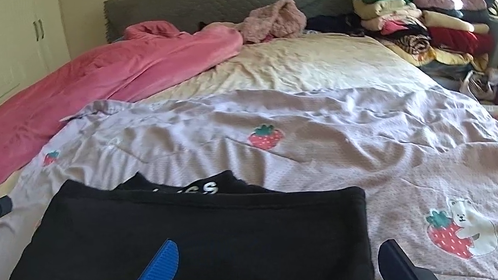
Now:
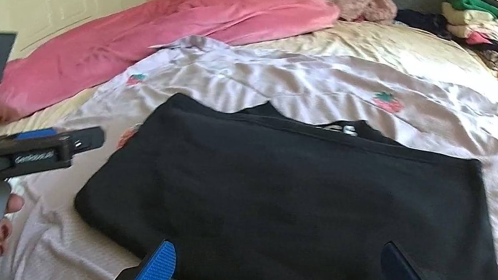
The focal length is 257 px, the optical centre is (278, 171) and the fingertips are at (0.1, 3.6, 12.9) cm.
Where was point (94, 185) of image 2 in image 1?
out of view
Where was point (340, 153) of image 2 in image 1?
[195, 218]
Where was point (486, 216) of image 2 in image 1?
[365, 256]
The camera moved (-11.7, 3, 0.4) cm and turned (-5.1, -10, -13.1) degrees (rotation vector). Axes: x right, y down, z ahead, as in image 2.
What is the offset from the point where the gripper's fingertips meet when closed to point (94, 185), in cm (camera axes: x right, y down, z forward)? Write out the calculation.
In image 1: out of view, so can't triangulate
Depth by eye ≈ 22.2 cm
Right of the camera ≈ -19.6 cm
Down from the camera ≈ 1.4 cm
Offset = (right, down, depth) − fingertips = (-19.6, 1.4, 22.2) − (0.1, 3.6, 12.9) = (-19.7, -2.2, 9.3) cm
If I closed now, would that point be between the fingertips? no
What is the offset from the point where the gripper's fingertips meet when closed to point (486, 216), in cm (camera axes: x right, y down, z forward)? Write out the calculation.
In image 1: (365, 256)
Lens distortion: too large to triangulate
Depth by eye ≈ 18.9 cm
Right of the camera ≈ 20.8 cm
Down from the camera ≈ 4.4 cm
Offset = (right, down, depth) − fingertips = (20.8, 4.4, 18.9) − (0.1, 3.6, 12.9) = (20.7, 0.8, 6.0) cm
If I closed now, would that point be between the fingertips? no
